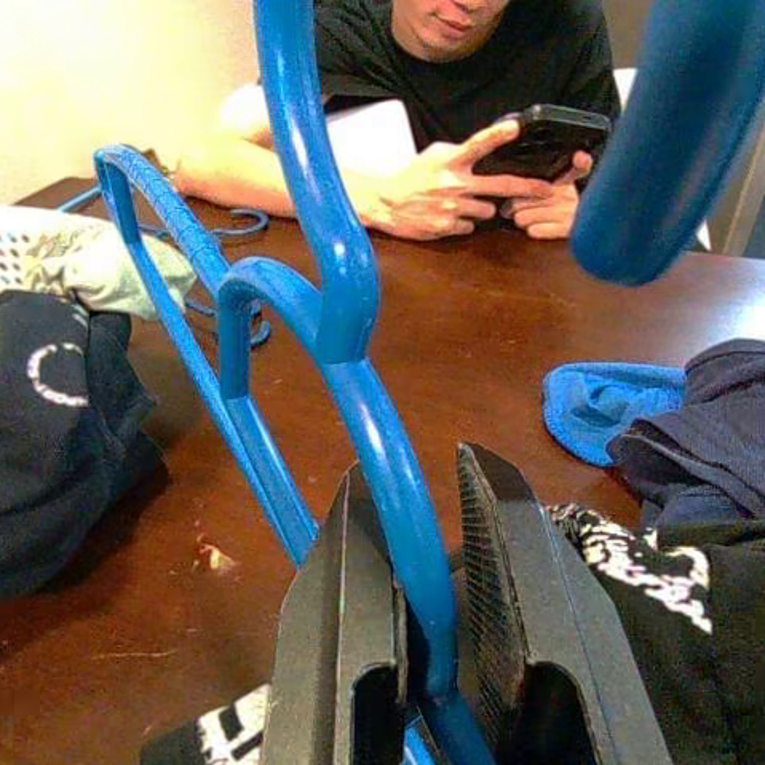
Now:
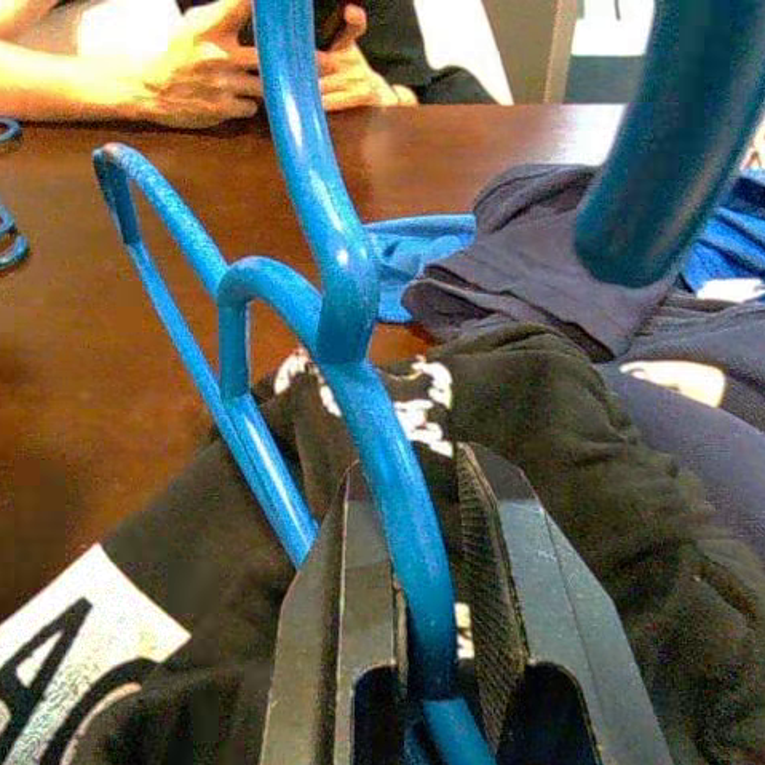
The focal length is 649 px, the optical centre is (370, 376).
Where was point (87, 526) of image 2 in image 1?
hidden
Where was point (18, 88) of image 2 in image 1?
[274, 187]
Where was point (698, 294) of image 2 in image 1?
out of view
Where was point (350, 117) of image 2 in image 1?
[559, 247]
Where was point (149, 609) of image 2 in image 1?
hidden
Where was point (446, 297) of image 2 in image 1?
[655, 456]
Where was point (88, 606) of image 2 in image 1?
hidden
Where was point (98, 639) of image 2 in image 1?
hidden
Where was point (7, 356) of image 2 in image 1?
hidden
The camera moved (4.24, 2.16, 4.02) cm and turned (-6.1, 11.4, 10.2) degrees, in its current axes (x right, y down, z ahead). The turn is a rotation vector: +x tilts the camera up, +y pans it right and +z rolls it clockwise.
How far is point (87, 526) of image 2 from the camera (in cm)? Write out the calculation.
In image 1: hidden, so can't triangulate
Depth by eye ≈ 25.8 cm
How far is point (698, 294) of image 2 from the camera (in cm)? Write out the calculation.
In image 1: out of view, so can't triangulate
Depth by eye ≈ 28.5 cm
